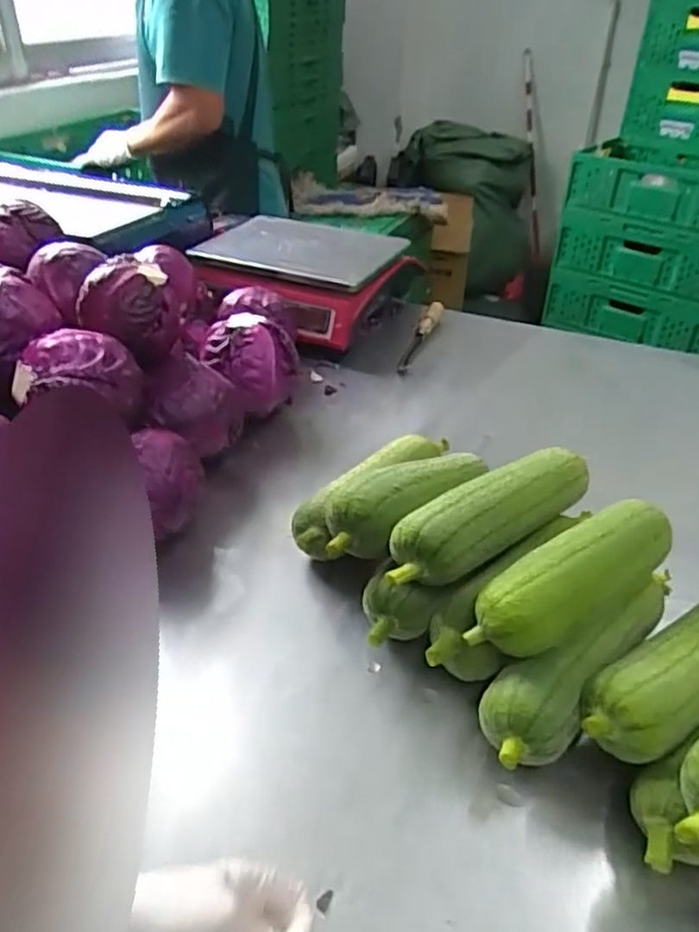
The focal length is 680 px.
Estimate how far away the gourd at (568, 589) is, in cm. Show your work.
Endpoints: (470, 646), (658, 507)
Real size ≈ 16.6 cm
Size in pixels = √((658 - 470)² + (646 - 507)²) = 234 px
Distance = focal length × real size / size in pixels = 680 × 16.6 / 234 = 48.2 cm
